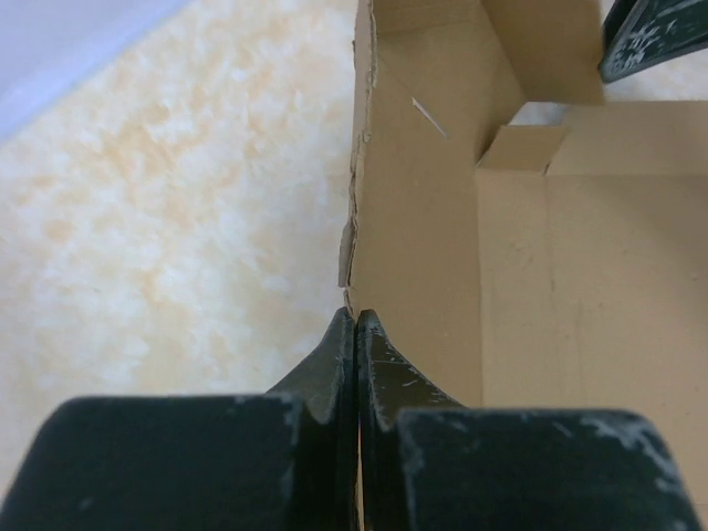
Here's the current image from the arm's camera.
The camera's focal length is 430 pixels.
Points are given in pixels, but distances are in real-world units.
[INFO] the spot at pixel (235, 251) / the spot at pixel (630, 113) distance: 34cm
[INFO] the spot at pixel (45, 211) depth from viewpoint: 39cm
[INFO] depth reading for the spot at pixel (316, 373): 9cm
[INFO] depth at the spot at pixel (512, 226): 34cm
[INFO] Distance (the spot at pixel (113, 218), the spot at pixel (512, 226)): 35cm
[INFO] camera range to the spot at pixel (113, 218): 39cm
